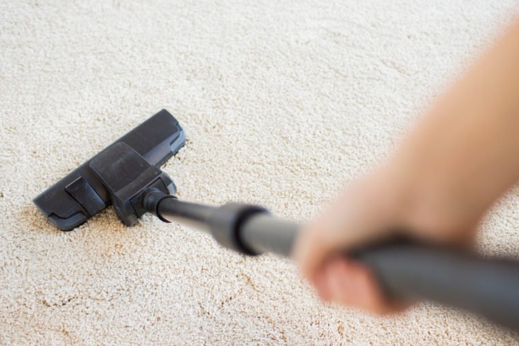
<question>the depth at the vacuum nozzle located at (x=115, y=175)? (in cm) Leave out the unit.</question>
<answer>107.1</answer>
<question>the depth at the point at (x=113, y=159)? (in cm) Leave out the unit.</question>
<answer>108.9</answer>
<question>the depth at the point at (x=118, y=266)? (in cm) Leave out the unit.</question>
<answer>106.8</answer>
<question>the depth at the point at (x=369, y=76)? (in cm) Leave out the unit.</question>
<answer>135.4</answer>
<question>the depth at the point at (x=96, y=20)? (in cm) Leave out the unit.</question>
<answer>145.9</answer>
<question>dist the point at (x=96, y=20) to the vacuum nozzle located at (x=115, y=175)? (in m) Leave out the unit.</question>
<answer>0.530</answer>
